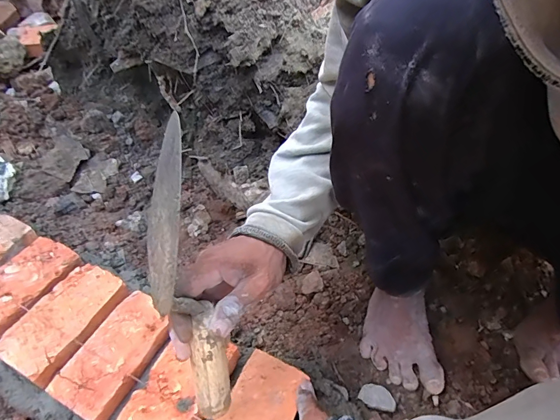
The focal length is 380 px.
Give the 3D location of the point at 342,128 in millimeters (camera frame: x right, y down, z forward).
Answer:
(40, -52, 237)

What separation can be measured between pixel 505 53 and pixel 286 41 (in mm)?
421

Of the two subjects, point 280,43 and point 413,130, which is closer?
point 413,130

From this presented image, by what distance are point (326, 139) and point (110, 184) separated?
519 millimetres

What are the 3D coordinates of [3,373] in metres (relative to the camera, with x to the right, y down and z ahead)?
(-0.351, 0.208, 0.480)

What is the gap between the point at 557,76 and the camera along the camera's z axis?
0.144 metres

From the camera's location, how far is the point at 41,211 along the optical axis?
711mm

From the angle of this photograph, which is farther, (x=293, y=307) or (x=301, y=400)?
(x=293, y=307)

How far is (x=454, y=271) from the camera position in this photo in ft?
1.988

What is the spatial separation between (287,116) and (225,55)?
0.424 feet

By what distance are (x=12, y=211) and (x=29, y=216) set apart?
0.047m

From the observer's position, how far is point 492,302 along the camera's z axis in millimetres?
595

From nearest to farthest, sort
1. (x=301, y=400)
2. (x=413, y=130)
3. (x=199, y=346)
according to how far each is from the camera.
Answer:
(x=413, y=130), (x=199, y=346), (x=301, y=400)

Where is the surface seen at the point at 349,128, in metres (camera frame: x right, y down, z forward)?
(0.043, -0.050, 0.233)

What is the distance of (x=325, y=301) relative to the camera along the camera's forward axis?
586 mm

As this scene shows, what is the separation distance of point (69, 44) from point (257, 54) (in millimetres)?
454

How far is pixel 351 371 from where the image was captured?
21.07 inches

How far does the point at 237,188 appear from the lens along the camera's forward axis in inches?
24.83

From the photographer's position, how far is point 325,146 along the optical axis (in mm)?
403

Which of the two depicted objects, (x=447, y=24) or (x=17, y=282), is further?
(x=17, y=282)

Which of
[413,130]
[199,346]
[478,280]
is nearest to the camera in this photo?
[413,130]

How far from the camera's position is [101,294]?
522 mm

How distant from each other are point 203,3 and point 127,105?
337mm
